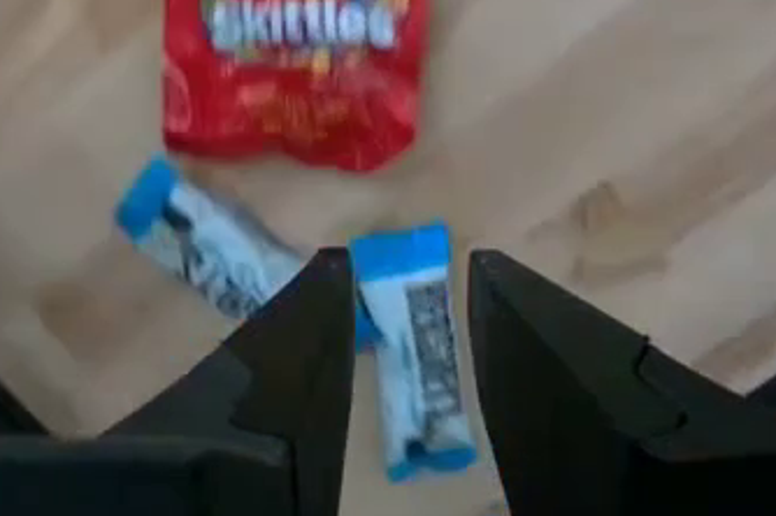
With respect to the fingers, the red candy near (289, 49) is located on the left.
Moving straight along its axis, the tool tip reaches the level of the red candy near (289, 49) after 13.1 cm.
